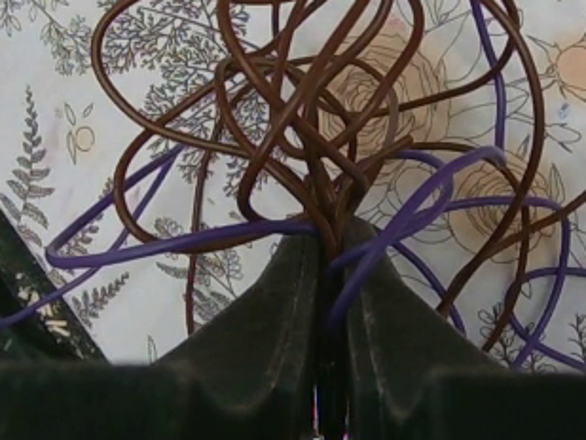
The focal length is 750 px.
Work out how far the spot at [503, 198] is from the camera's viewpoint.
17.5 cm
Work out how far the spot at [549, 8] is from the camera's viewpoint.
17.1 cm
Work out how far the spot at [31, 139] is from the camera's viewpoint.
23.6 cm
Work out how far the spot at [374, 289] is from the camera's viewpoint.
10.6 cm
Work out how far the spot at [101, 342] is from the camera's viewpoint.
22.7 cm
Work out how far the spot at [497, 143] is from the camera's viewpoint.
17.6 cm
